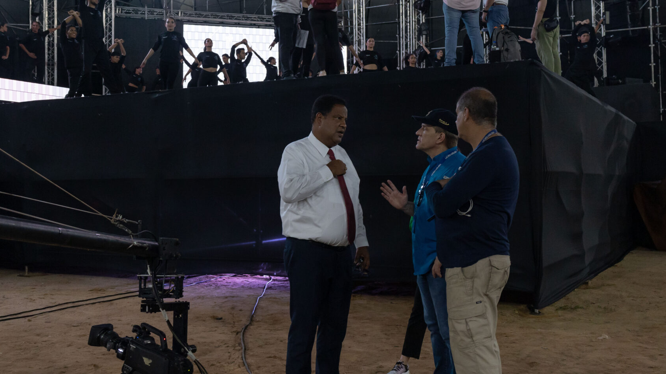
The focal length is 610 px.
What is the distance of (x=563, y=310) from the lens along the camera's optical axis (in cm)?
590

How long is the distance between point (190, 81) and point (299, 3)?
4934mm

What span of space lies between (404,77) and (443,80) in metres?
0.42

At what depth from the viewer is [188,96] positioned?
7.38 metres

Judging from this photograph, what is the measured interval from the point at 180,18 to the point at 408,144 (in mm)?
11664

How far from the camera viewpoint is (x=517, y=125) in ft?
19.1

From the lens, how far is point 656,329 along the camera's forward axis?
5280 mm

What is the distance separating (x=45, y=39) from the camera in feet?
45.6

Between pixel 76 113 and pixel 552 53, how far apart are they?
245 inches

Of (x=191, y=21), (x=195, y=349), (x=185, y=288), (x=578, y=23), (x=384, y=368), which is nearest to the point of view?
(x=195, y=349)

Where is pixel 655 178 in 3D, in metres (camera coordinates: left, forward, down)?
(-5.80, 11.26, -0.15)

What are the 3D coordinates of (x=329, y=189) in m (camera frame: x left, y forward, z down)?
(0.02, 3.33, 0.02)

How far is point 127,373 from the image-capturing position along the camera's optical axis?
230 cm

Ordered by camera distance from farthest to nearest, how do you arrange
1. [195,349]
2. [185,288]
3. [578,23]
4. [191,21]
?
1. [191,21]
2. [578,23]
3. [185,288]
4. [195,349]

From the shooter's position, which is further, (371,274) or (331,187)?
(371,274)

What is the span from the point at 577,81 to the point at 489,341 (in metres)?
7.38

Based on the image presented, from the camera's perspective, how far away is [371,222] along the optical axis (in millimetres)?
6573

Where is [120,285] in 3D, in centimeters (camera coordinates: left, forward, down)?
(256, 729, 119)

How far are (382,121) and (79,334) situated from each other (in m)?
3.57

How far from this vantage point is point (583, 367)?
4.20m

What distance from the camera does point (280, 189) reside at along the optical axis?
10.4 ft

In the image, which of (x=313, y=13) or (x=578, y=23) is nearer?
(x=313, y=13)

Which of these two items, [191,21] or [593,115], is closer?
[593,115]
